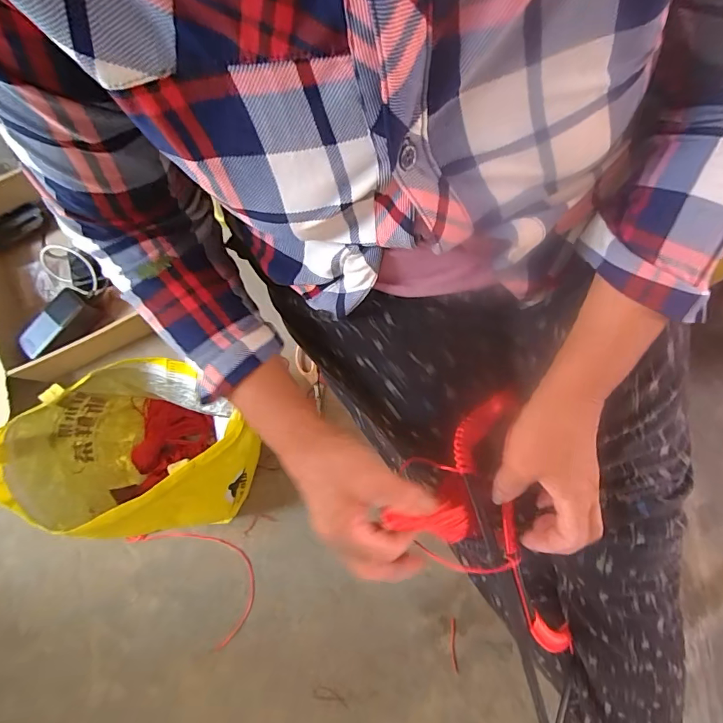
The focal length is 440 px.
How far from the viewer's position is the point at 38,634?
29.25 inches

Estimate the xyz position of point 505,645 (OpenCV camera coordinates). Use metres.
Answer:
(0.224, 0.438, 0.629)

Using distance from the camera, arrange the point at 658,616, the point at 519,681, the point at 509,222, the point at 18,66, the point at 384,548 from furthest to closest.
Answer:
1. the point at 519,681
2. the point at 658,616
3. the point at 384,548
4. the point at 509,222
5. the point at 18,66

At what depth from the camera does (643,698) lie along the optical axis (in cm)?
41.5

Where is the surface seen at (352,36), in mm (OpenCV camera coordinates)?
(-2, -138, 201)

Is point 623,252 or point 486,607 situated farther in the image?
point 486,607

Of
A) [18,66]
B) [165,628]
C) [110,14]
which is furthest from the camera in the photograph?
[165,628]

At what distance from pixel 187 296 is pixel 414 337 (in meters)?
0.179

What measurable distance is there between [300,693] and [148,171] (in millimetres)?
740

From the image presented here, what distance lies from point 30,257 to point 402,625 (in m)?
0.892

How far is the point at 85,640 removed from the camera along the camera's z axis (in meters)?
0.725

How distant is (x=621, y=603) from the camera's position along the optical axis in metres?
0.392

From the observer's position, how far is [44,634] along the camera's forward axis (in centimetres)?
74.1

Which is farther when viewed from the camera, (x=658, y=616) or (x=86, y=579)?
(x=86, y=579)

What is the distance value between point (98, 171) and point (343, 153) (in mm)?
153

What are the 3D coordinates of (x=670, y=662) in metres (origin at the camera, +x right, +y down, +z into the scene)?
(0.318, 0.308, 0.402)

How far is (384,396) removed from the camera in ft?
1.289

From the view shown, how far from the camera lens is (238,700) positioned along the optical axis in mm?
669

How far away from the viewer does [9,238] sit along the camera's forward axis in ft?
2.735

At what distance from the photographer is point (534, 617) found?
0.379 m

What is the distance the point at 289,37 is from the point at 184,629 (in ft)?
2.667

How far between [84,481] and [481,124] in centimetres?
68.1

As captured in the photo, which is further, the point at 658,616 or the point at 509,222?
the point at 658,616
